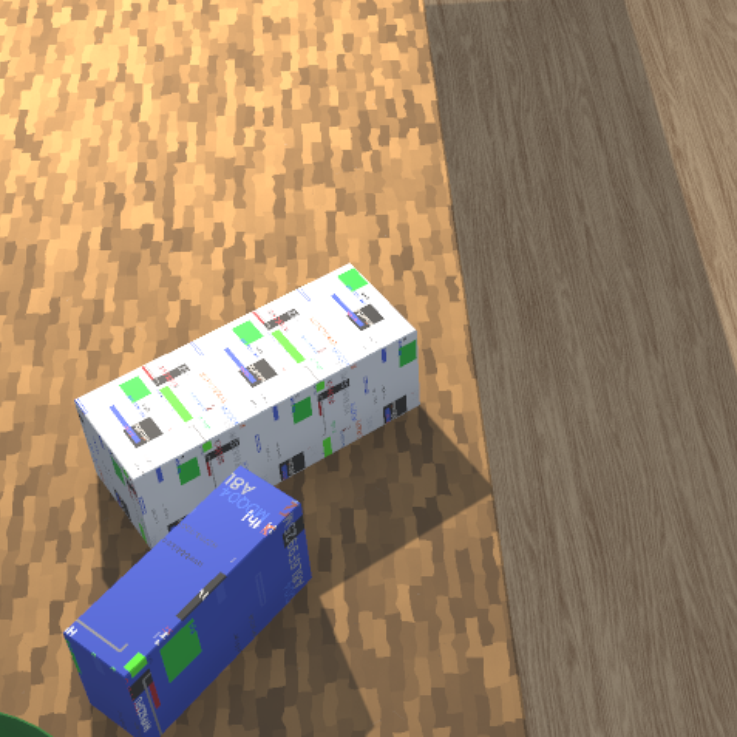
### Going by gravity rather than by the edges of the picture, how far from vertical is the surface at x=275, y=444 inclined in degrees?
0 degrees

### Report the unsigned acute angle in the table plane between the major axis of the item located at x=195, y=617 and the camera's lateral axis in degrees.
51 degrees

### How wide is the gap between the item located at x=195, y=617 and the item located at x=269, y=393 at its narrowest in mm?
33 millimetres

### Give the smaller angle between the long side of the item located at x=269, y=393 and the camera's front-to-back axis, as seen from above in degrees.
60 degrees

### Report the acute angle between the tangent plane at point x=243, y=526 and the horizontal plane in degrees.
0 degrees

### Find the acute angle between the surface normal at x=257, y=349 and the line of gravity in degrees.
0 degrees

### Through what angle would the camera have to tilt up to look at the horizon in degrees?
48 degrees

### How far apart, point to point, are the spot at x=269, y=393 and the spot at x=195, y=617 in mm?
179 millimetres

